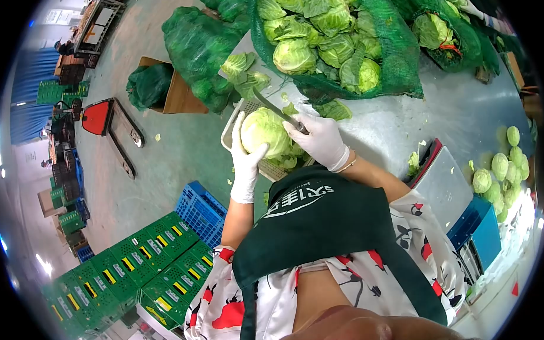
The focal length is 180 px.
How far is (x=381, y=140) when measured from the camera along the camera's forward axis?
538 mm

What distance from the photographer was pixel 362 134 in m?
0.554

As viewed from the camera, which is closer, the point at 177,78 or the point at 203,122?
the point at 177,78

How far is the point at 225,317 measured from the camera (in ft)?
0.584

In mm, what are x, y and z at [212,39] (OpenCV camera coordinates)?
(-297, -652, 699)

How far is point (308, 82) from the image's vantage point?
1.710 ft

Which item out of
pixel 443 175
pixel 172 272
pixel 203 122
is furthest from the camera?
pixel 203 122

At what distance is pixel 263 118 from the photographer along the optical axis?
0.329 m

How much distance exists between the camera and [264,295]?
0.623 feet

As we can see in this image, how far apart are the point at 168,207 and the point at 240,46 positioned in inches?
72.53

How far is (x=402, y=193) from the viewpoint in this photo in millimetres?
305

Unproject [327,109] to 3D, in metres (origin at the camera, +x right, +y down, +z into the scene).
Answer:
(0.183, -0.200, 0.560)

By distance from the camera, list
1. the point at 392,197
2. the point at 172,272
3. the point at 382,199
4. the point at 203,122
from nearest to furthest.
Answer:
the point at 382,199
the point at 392,197
the point at 172,272
the point at 203,122

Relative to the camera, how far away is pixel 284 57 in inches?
17.90

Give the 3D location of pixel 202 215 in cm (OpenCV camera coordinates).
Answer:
(-64.1, 42.5, 156.9)

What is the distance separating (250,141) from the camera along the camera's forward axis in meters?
0.344

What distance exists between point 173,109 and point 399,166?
1.296m

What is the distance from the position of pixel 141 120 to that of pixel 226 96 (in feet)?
5.063

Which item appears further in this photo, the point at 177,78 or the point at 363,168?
the point at 177,78

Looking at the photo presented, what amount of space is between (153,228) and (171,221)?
21.9 centimetres

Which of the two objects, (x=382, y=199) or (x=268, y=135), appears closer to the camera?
(x=382, y=199)

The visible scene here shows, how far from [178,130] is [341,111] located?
153.5cm

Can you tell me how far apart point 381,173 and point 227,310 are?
358 mm
